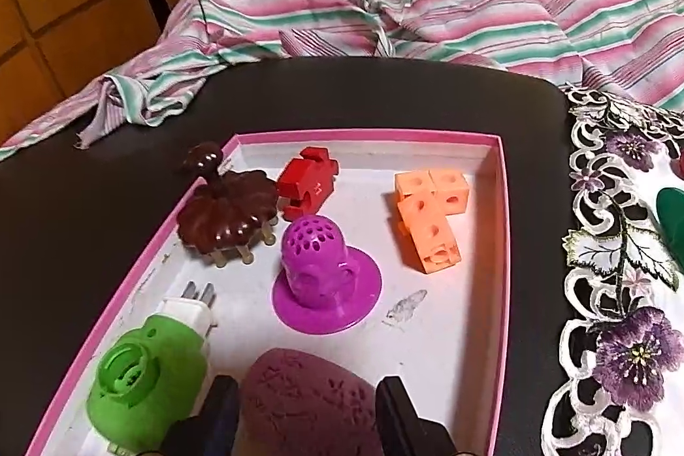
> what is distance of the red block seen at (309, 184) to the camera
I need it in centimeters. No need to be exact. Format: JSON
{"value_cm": 23}
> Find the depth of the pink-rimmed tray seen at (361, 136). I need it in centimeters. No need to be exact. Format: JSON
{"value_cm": 25}
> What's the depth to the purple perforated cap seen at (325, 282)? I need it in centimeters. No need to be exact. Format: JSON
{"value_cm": 18}
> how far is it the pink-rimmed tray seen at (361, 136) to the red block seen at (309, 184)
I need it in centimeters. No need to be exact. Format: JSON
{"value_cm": 5}
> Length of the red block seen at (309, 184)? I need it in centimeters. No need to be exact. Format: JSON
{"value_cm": 5}
